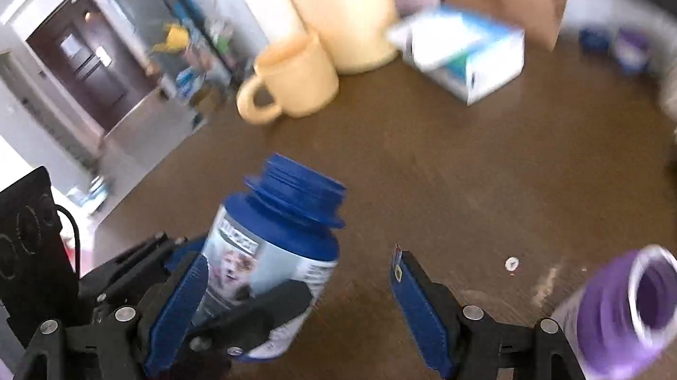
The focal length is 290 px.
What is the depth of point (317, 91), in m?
0.358
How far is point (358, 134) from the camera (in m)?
0.306
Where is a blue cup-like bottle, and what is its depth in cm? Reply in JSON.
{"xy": [270, 235], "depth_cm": 11.9}
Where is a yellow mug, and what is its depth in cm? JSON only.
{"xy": [296, 72], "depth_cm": 33.8}
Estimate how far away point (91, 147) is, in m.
3.139
